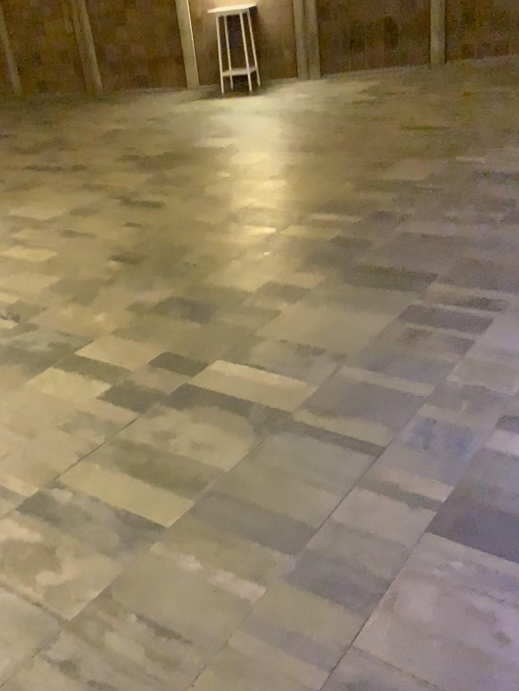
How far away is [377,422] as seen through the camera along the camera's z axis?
2.91 m

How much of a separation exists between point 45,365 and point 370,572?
212cm

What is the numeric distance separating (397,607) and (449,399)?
1130 mm

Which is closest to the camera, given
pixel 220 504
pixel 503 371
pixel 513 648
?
pixel 513 648

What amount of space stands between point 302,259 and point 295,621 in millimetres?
2846

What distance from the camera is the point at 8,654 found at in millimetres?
2053

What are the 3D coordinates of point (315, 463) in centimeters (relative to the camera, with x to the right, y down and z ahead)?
(21, 44, 272)

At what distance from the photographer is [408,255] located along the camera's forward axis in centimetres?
445

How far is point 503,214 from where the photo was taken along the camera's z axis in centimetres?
486

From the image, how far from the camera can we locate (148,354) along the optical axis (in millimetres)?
3653

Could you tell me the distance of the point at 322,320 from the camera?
3792 mm

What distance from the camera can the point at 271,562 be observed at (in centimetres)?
229

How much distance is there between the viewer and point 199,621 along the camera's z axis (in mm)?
2105

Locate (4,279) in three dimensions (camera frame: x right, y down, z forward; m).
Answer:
(-1.71, -0.44, 4.83)

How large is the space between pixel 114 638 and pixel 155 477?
29.4 inches

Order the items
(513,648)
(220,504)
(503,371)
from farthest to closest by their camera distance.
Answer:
1. (503,371)
2. (220,504)
3. (513,648)

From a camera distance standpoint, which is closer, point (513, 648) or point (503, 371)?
point (513, 648)

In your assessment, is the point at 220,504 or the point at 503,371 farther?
the point at 503,371

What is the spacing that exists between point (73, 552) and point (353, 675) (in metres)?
1.02

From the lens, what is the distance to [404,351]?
11.2 ft

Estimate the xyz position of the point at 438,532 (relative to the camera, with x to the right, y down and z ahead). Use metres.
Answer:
(0.57, 0.60, 2.33)

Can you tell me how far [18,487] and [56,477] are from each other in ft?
0.47
